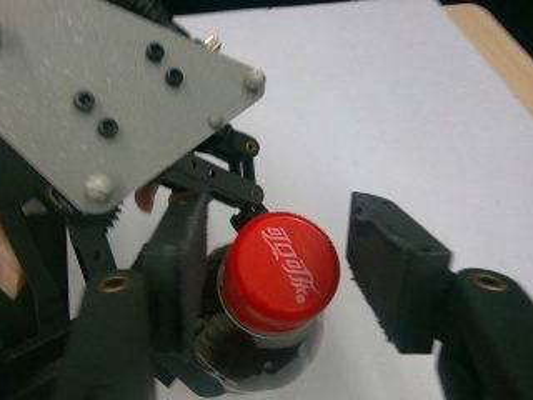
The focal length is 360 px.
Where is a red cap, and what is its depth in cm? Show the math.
Position in the image: (282, 267)
Endpoints: (230, 250), (328, 299)
Apparent size = sqrt((328 - 230)**2 + (299 - 250)**2) = 110 px
Real size ~ 3.1 cm
Distance = focal length * real size / apparent size = 360 * 3.1 / 110 = 10.1 cm
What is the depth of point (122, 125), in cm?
7.0
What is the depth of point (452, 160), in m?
0.361
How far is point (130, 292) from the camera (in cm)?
7.7
